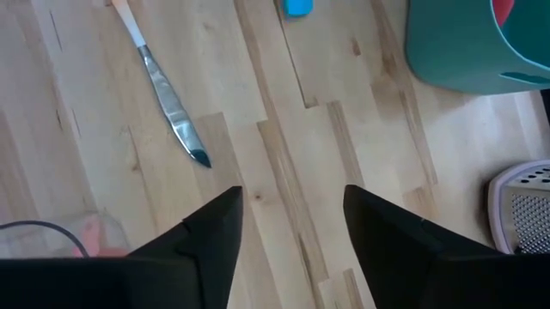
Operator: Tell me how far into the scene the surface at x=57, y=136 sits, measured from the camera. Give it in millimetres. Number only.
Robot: 245
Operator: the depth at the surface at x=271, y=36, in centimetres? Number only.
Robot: 30.0
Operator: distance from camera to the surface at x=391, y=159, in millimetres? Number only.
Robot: 330
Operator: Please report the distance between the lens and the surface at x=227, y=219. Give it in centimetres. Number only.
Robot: 7.9
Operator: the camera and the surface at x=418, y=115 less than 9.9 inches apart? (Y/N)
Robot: N
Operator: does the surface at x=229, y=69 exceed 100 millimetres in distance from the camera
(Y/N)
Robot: Y
